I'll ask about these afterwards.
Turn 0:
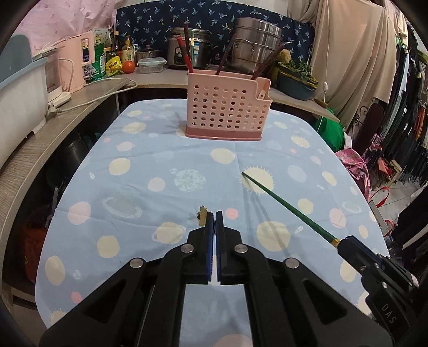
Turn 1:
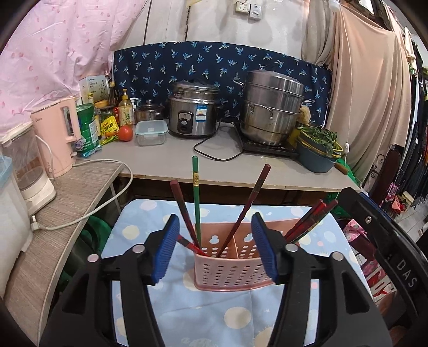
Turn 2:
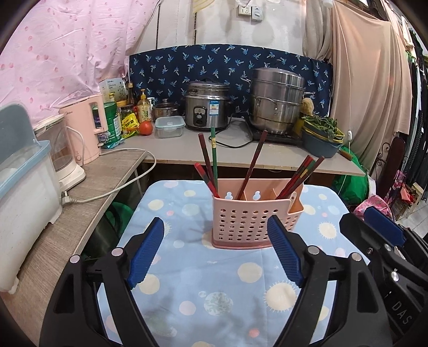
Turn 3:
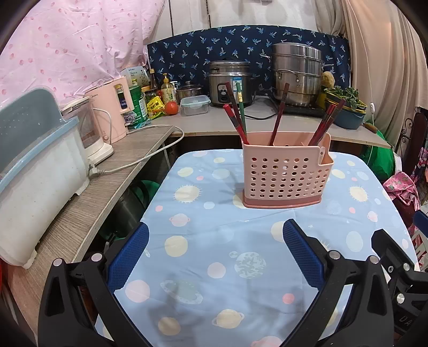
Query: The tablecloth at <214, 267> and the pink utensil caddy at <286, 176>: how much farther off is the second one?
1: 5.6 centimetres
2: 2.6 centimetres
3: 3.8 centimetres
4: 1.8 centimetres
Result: 3
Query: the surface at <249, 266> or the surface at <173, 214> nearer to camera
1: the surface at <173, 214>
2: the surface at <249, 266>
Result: 2
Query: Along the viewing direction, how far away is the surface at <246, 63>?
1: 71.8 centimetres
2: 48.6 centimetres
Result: 1
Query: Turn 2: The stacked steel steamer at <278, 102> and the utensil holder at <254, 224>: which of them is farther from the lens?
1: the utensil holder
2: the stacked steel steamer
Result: 2
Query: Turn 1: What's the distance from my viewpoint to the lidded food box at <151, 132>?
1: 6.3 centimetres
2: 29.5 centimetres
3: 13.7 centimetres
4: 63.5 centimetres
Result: 4
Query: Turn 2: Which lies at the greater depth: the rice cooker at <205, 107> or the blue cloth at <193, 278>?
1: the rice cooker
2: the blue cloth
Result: 1
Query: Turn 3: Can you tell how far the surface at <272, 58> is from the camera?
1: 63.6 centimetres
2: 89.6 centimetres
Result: 1
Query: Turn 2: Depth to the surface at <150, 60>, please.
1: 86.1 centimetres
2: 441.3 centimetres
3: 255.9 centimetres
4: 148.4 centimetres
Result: 1
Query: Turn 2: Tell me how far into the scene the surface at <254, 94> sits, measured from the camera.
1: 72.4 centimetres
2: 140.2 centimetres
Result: 1
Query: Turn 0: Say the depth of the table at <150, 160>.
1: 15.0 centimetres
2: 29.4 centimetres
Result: 2
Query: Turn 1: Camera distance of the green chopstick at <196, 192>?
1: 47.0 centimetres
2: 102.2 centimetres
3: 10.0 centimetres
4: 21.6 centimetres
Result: 4
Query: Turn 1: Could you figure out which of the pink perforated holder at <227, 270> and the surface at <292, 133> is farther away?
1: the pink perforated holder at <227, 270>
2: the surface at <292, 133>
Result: 2
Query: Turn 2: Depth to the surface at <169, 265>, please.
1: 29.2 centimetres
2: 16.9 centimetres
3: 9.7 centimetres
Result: 1
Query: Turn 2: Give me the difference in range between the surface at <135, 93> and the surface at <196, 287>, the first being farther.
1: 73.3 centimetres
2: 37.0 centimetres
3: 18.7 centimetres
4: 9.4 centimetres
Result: 1
